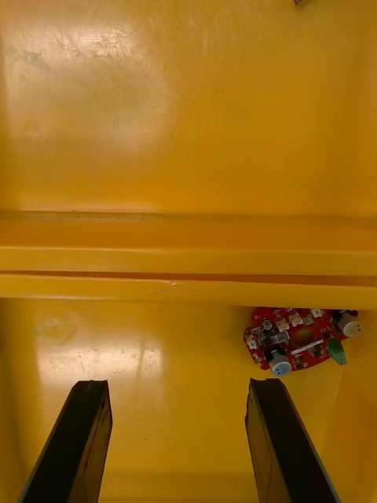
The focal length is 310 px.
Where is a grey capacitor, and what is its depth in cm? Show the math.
Position in the image: (279, 365)
Endpoints: (270, 367), (288, 358)
Size in the image = √((288 - 270)² + (367 - 358)²) = 20 px
Physical size ≈ 1.6 cm
Depth = focal length · physical size / size in the image = 310 · 1.6 / 20 = 24.8 cm
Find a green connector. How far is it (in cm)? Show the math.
Position in the image: (335, 348)
Endpoints: (332, 338), (341, 365)
Size in the image = √((341 - 332)² + (365 - 338)²) = 28 px
Physical size ≈ 2.2 cm
Depth = focal length · physical size / size in the image = 310 · 2.2 / 28 = 24.4 cm
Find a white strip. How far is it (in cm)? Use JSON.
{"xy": [296, 351], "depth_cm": 25.9}
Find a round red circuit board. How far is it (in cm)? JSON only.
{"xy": [302, 338], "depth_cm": 25.7}
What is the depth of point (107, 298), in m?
0.181
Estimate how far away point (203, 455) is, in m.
0.306
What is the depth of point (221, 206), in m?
0.228
